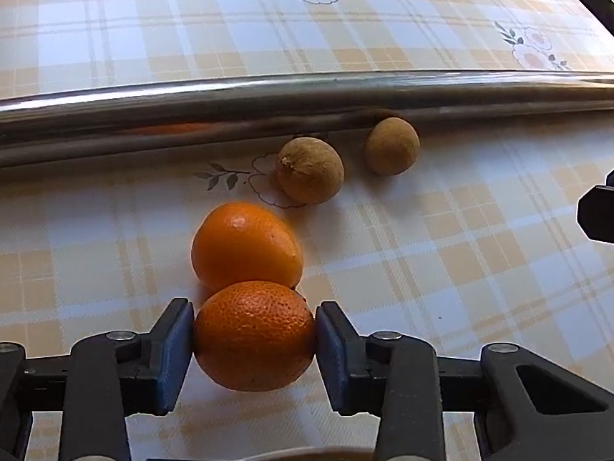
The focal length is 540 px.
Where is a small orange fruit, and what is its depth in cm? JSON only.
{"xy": [255, 333], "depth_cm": 13.3}
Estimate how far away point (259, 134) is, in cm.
23.3
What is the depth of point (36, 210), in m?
0.20
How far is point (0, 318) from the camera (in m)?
0.17
